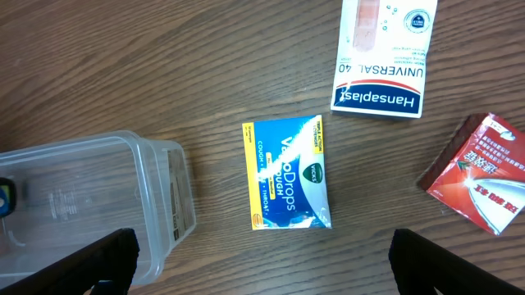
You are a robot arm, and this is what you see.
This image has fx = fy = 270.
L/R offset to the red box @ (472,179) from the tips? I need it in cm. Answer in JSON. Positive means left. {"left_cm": -18.7}
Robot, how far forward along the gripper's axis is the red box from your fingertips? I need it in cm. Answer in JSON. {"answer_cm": 12.9}
